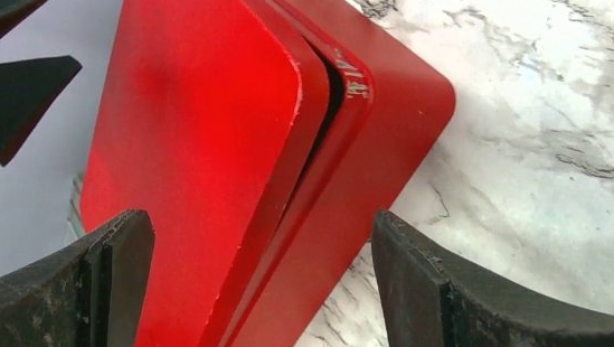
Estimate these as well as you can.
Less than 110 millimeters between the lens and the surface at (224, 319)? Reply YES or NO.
NO
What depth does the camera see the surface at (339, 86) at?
Depth: 166 millimeters.
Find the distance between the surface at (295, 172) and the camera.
Somewhere near 168 millimeters.
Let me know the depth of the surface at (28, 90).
Close to 286 millimeters.
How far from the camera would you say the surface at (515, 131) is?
It's about 190 millimeters away.
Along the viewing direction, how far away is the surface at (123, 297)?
Maybe 119 millimeters.
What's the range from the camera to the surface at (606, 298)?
170 millimeters from the camera.
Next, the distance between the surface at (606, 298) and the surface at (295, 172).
Roughly 113 millimeters in a straight line.
